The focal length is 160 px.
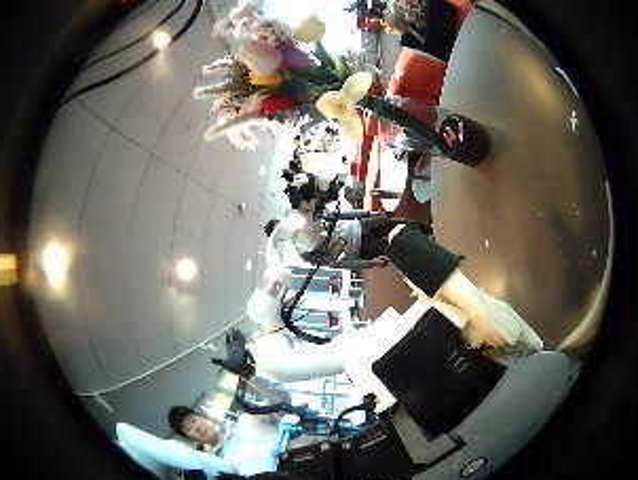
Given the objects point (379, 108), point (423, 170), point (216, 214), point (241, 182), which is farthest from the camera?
point (241, 182)

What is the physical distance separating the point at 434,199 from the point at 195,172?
2392 millimetres

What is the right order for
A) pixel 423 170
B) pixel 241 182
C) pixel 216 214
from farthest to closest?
pixel 241 182 → pixel 216 214 → pixel 423 170

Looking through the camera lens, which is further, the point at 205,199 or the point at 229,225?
the point at 229,225

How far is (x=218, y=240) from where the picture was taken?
217.8 centimetres

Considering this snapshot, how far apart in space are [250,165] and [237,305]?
105.10 inches

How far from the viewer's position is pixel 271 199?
377.0cm

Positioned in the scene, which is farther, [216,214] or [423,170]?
[216,214]

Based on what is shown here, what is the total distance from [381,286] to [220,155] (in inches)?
144.81

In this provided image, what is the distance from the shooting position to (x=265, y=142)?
3199 mm

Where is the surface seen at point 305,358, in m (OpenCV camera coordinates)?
(-0.036, 0.313, 0.365)

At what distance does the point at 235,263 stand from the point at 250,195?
1.323 metres

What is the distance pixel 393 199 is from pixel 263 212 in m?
2.787

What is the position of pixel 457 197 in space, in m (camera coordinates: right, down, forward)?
(0.394, -0.116, 0.353)

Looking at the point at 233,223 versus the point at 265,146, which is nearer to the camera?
the point at 233,223

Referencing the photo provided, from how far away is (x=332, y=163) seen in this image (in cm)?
33.9

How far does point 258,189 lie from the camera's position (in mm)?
3200

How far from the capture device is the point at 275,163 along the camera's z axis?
377.4 cm

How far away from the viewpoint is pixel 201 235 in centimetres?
184.0

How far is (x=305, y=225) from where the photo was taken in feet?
1.624

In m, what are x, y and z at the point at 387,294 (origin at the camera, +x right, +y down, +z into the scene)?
(1.217, 0.987, 2.642)

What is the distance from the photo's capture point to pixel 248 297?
9.915ft

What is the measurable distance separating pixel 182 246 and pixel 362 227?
77.82 inches
